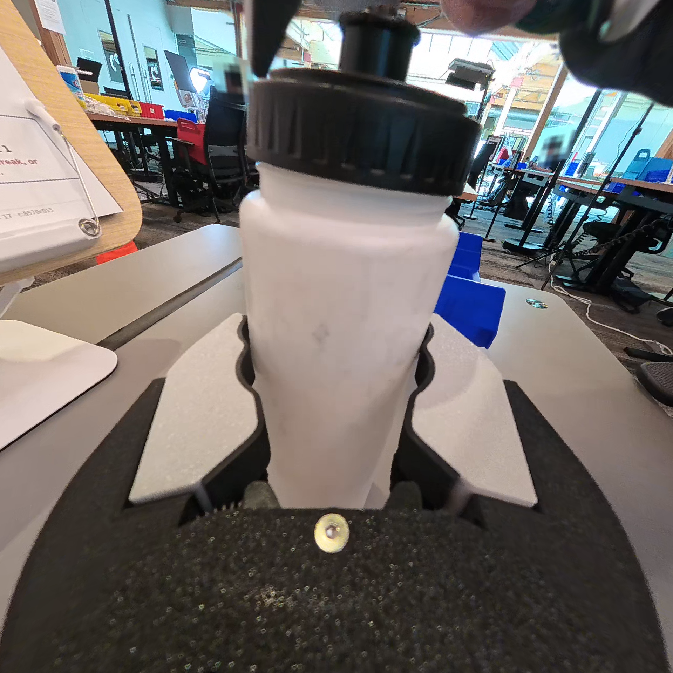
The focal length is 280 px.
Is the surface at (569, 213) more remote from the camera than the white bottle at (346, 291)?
Yes
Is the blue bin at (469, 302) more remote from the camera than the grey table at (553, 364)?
No
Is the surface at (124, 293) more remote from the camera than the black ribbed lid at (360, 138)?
Yes
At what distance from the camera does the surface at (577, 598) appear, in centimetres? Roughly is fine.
4 cm
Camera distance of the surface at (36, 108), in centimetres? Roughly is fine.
19 cm
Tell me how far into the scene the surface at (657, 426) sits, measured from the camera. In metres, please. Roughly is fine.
0.29 m
